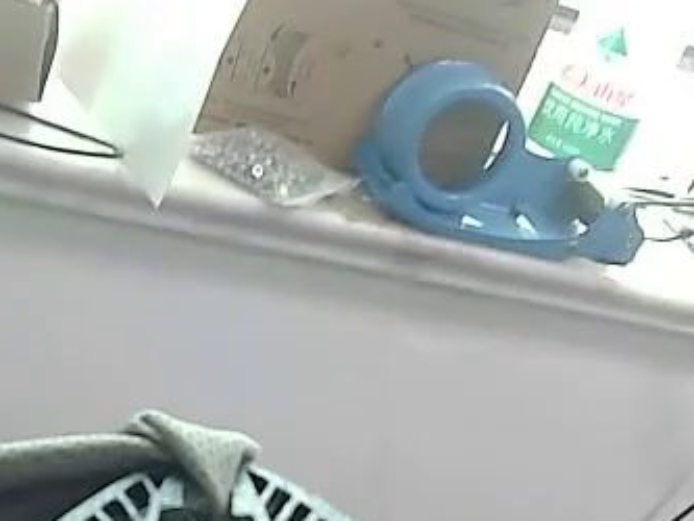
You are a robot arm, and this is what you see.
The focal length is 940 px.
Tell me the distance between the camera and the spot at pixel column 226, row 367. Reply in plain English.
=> The camera is separated from the spot at pixel column 226, row 367 by 0.534 m.
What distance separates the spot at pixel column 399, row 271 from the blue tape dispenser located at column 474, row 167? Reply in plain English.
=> The distance separating the spot at pixel column 399, row 271 and the blue tape dispenser located at column 474, row 167 is roughly 0.075 m.
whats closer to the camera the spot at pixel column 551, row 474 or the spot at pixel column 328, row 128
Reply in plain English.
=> Between the spot at pixel column 551, row 474 and the spot at pixel column 328, row 128, the lens is nearest to the spot at pixel column 328, row 128.
